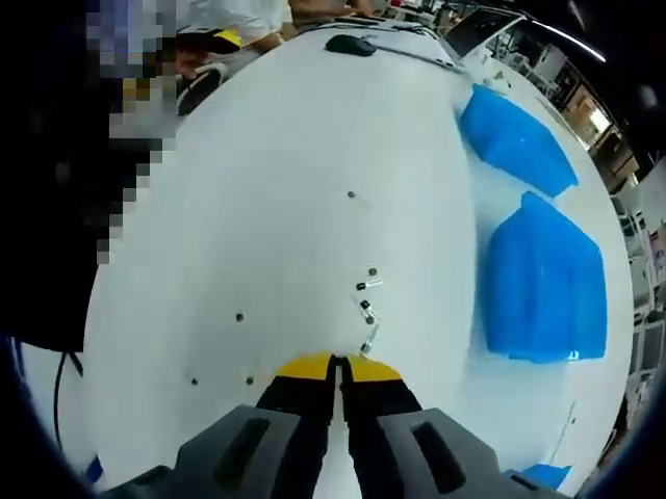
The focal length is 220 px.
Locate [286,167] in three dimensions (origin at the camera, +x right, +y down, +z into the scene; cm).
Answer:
(-4.3, -6.9, 16.9)

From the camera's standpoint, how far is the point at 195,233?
145 mm

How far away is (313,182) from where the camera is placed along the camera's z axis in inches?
6.49

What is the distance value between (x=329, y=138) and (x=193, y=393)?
0.778 ft

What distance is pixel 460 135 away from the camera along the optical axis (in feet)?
0.679

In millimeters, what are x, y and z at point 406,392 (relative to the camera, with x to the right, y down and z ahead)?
(25, 53, 67)

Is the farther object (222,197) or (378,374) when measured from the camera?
(222,197)

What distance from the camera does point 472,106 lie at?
7.75 inches

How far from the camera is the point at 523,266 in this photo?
10.7 cm

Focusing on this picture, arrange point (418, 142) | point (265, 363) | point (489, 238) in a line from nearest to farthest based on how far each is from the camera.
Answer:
point (265, 363)
point (489, 238)
point (418, 142)

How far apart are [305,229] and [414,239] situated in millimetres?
78

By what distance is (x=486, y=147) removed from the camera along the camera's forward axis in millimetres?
179

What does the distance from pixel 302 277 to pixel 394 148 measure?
144 millimetres

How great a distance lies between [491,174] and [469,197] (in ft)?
0.203

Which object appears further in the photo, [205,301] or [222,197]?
[222,197]

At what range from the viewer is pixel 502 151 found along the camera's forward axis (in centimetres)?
16.9

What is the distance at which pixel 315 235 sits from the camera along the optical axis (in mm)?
148

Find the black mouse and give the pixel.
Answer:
(349, 44)
